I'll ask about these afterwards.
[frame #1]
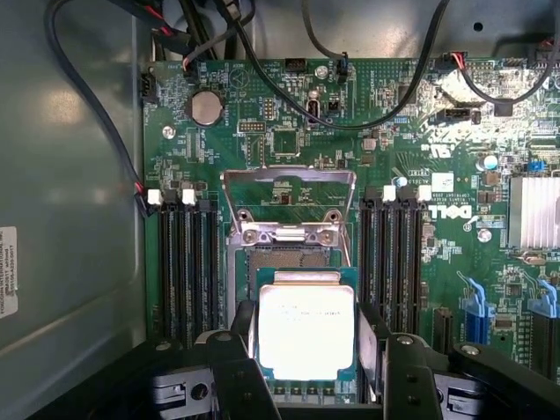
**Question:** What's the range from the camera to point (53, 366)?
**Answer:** 140 mm

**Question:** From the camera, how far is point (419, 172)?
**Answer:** 212 mm

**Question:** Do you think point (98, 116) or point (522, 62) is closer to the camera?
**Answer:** point (98, 116)

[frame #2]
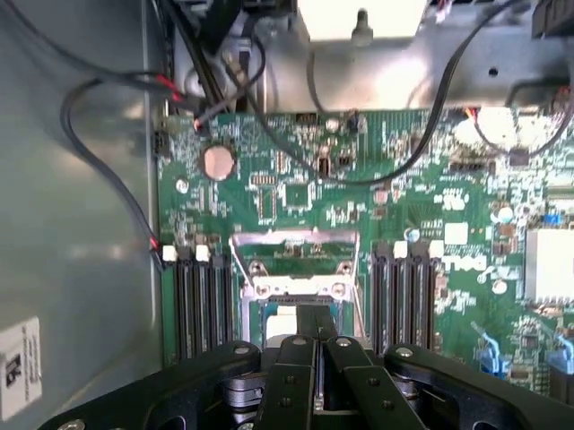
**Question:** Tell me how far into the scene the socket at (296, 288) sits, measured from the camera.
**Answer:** 217 mm

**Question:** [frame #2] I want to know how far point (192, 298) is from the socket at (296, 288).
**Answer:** 67 mm

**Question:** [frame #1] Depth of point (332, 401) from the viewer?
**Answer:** 219 mm

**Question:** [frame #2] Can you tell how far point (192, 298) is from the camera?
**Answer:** 225 mm

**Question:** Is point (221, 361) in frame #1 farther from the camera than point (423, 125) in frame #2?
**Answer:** nope

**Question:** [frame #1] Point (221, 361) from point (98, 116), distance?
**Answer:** 140 mm

